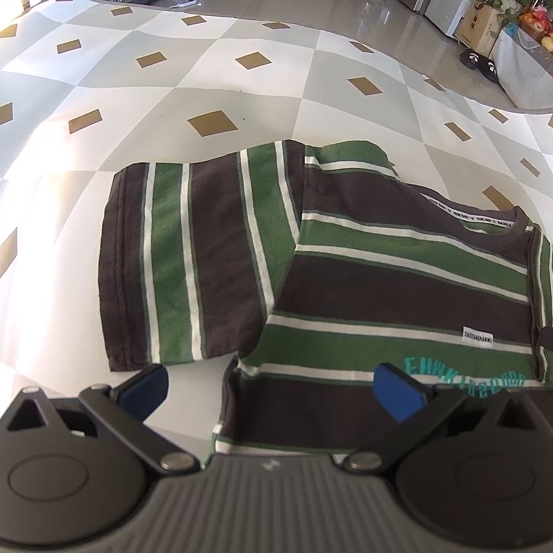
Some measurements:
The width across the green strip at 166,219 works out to 2.3 centimeters.
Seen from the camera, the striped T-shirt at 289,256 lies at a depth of 21.8 centimeters.
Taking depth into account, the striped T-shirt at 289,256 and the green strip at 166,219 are 9.6 centimeters apart.
